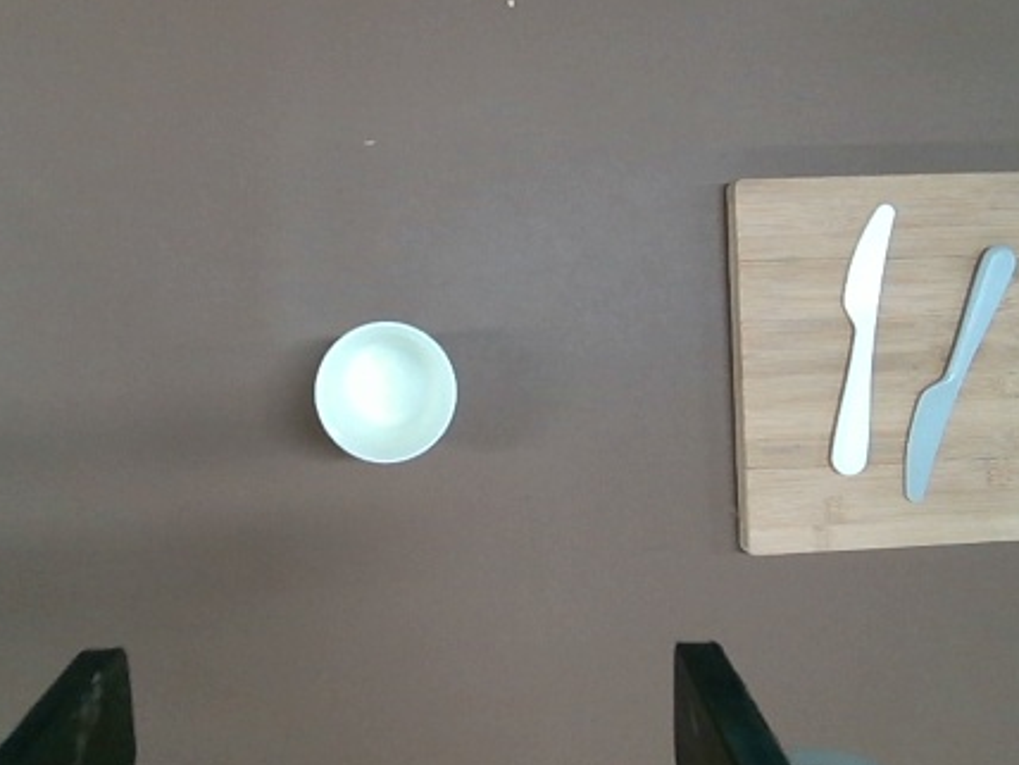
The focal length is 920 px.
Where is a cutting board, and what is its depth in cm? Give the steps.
Pixel: (979, 358)
Edges: (971, 175), (978, 542)
Size in pixels = √((978 - 971)² + (542 - 175)²) = 367 px
True size ≈ 23.6 cm
Depth = focal length · true size / size in pixels = 920 · 23.6 / 367 = 59.2 cm
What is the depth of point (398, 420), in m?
0.570
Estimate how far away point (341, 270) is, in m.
0.577
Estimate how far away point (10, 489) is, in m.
0.562
